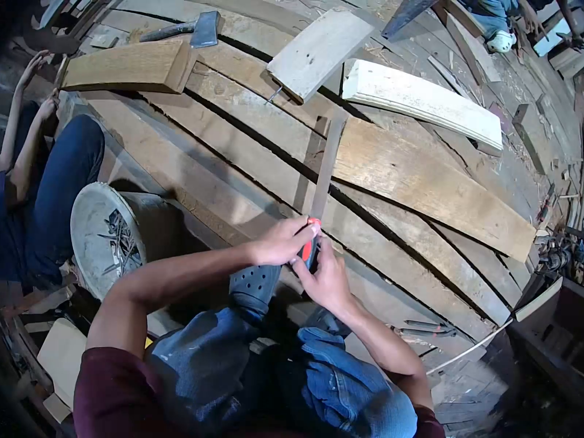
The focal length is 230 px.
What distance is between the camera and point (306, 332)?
0.480 m

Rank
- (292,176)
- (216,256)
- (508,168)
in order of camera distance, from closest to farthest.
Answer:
(216,256), (292,176), (508,168)

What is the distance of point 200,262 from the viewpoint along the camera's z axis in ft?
0.965

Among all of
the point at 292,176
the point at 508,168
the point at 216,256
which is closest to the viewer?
the point at 216,256

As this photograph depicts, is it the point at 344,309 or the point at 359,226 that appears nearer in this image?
the point at 344,309

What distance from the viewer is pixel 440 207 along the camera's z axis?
1.238 ft

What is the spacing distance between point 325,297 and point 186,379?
0.796 ft

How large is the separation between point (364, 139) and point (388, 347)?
0.365 metres

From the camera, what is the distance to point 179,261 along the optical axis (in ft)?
0.939

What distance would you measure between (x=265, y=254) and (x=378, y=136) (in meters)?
0.281

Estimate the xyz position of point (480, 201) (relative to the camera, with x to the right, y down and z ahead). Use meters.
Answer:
(0.420, -0.038, 0.369)

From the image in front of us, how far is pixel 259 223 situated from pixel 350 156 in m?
0.228

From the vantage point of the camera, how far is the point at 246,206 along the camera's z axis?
18.22 inches

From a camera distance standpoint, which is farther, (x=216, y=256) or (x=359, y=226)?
(x=359, y=226)

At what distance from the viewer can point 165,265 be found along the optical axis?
0.273 meters

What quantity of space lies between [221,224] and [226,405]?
48.3 centimetres

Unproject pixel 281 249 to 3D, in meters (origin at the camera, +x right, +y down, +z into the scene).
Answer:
(-0.016, 0.047, 0.347)

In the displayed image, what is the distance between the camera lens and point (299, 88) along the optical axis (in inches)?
14.25

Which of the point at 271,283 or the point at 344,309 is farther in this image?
the point at 271,283

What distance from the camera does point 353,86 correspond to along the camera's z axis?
378 millimetres

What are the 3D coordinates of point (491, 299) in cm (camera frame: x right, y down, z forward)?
(65.3, 27.5, 48.6)

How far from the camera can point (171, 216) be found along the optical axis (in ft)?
1.582

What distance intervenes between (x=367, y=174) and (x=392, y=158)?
0.059 meters
